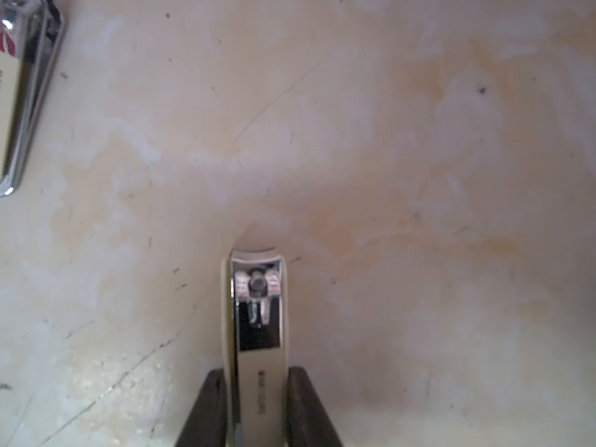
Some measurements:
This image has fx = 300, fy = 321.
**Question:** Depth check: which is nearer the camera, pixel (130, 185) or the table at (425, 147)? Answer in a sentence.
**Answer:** It looks like pixel (130, 185) is nearer.

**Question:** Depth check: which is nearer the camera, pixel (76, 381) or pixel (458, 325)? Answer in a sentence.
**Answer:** It looks like pixel (76, 381) is nearer.

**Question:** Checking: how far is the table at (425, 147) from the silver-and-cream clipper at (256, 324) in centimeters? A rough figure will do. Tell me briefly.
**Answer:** Approximately 8 cm.

